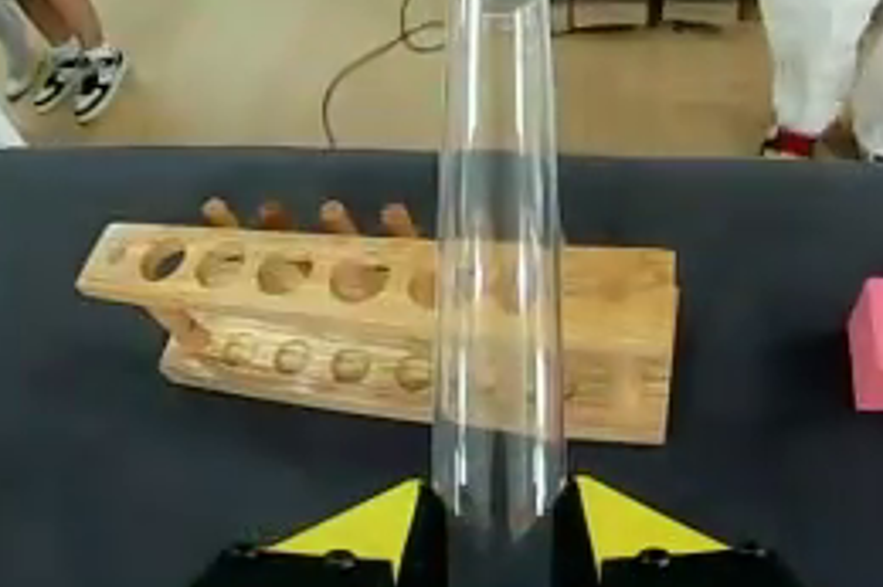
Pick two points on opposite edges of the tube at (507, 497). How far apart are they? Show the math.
True span: about 1.7 cm
Edges: (443, 497), (555, 497)
Span in the image = 555 - 443 = 112 px
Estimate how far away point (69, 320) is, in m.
0.363
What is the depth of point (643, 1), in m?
1.604
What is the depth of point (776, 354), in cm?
28.9
